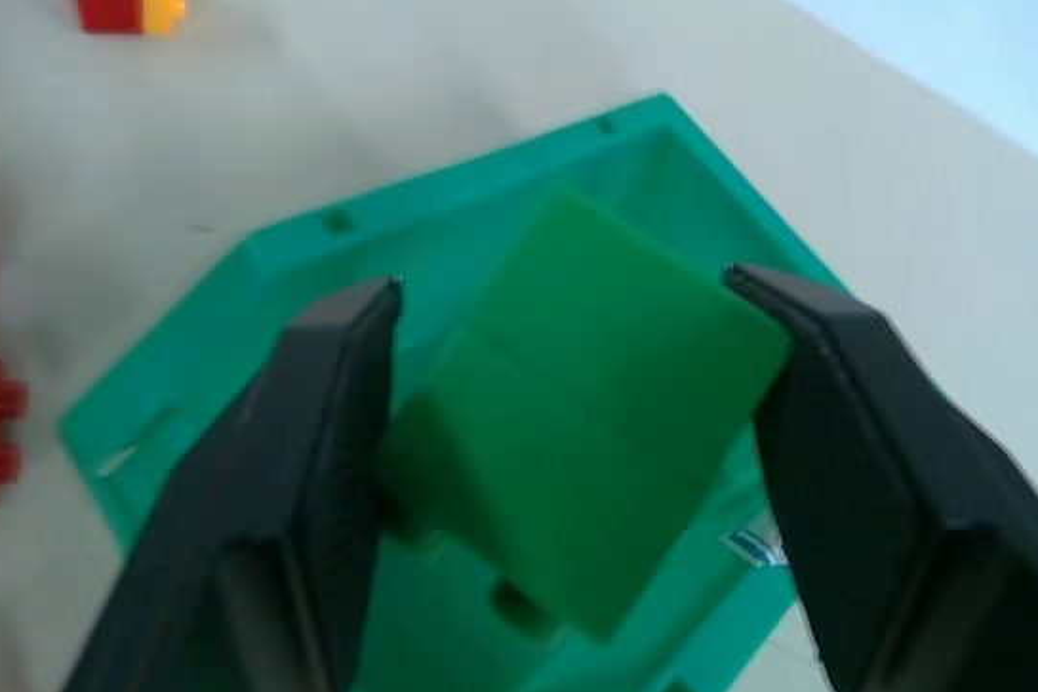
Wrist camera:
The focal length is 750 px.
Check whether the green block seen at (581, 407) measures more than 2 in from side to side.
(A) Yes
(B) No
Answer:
B
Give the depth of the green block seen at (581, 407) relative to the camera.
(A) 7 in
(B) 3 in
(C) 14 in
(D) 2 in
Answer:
B
